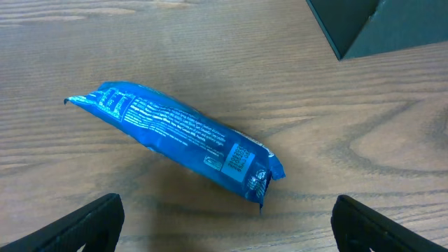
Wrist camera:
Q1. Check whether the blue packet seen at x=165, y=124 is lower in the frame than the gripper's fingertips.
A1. No.

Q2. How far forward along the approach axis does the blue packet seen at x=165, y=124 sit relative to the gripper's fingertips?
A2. 0.088 m more.

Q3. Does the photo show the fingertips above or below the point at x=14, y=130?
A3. The fingertips appear below the point at x=14, y=130 in the photo.

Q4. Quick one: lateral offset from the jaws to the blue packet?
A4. 0.046 m to the left, roughly.

